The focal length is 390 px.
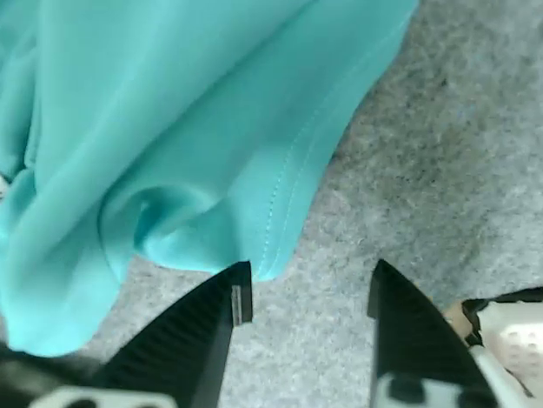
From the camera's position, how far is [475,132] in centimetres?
14.0

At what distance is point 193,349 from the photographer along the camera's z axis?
9.1cm

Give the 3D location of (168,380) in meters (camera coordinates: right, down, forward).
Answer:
(-0.021, 0.036, 0.081)

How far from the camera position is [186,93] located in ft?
0.381

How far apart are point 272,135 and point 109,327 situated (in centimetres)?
10.6

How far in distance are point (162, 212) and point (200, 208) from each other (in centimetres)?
1.3

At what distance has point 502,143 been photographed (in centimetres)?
14.4

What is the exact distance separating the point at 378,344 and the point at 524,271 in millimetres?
128

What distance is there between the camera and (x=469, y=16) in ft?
0.393

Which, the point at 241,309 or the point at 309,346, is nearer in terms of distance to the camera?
the point at 241,309

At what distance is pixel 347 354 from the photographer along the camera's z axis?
19.4 centimetres

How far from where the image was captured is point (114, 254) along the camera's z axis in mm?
135

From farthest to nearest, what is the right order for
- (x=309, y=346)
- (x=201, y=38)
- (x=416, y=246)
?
(x=309, y=346) > (x=416, y=246) > (x=201, y=38)

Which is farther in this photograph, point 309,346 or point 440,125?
point 309,346

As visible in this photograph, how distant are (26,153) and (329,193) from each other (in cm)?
10.1

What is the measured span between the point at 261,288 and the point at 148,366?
3.27 inches

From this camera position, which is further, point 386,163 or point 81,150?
point 386,163

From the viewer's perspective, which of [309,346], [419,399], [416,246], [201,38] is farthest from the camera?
[309,346]

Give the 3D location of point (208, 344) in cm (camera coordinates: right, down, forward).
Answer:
(-1.5, 3.3, 9.2)

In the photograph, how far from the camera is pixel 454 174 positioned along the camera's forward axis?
148 mm

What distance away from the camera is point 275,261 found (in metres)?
0.157

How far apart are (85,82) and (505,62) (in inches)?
5.13

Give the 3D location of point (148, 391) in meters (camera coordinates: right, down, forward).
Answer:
(-0.024, 0.037, 0.078)
